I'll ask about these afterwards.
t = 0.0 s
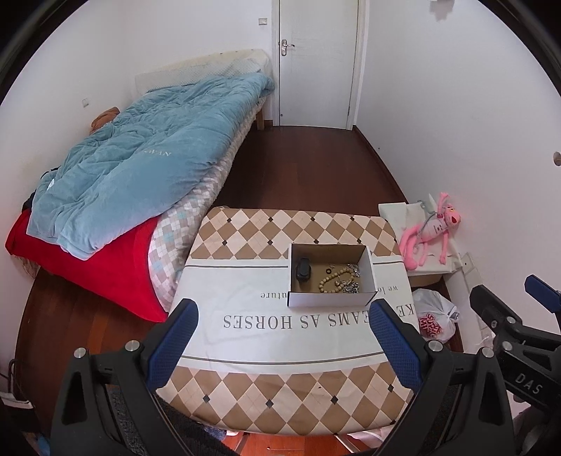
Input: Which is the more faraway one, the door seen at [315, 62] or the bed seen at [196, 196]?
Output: The more distant is the door.
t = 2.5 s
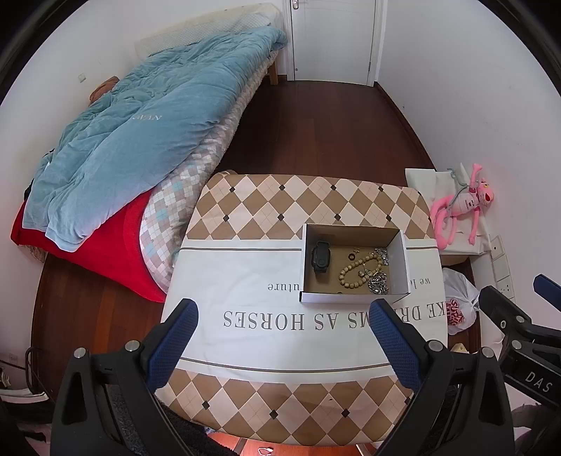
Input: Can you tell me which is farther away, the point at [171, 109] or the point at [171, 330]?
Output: The point at [171, 109].
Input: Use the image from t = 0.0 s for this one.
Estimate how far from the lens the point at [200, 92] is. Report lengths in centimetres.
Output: It's roughly 143 cm from the lens.
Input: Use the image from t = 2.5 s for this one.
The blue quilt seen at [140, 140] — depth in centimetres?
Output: It's 40 cm away.
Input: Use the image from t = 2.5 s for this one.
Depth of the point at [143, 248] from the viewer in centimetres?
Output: Around 42 cm.
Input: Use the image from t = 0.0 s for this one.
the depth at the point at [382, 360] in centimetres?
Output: The depth is 35 cm.
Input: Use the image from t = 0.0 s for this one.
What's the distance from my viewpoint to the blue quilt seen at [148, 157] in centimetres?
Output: Somewhere near 53 cm.
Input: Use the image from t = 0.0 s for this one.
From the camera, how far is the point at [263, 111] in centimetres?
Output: The depth is 210 cm.
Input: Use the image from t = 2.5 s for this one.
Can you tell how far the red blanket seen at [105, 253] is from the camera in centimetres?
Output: Somewhere near 45 cm.
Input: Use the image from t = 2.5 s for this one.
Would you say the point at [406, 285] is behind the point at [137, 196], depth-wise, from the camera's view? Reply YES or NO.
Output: NO.
